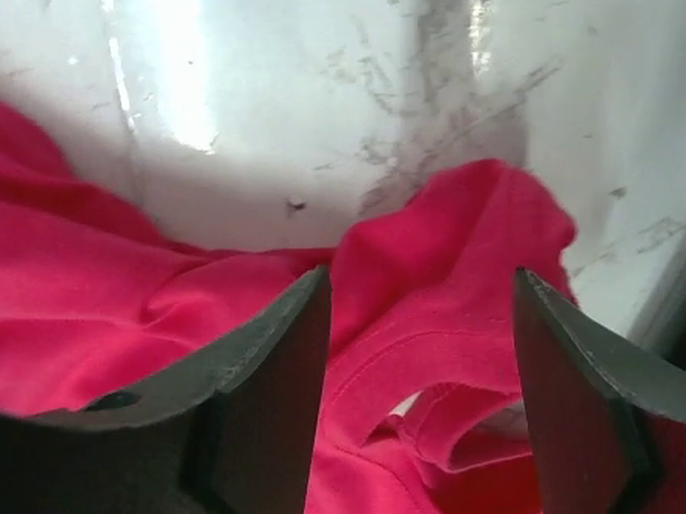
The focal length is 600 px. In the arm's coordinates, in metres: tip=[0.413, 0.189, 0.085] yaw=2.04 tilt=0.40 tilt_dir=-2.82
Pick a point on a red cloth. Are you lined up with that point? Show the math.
Red cloth: at (66, 298)
Spot straight below the gripper: (410, 195)
Error right in the image ~ -0.102 m
Error up in the image ~ -0.017 m
Image right, in the arm's axes = (cos(yaw), sin(yaw)) = (cos(2.04), sin(2.04)) = (-0.452, 0.892)
Image up, in the arm's axes = (-sin(yaw), cos(yaw)) = (-0.892, -0.452)
Move = error right * image right + error up * image up = -0.102 * (-0.452, 0.892) + (-0.017) * (-0.892, -0.452) = (0.061, -0.083) m
Target = tip + move = (0.413, 0.189) + (0.061, -0.083) = (0.474, 0.106) m
Length of the move = sqrt(0.061**2 + (-0.083)**2) = 0.103 m
Lined up (within 0.02 m)? 0.103 >= 0.02, so no
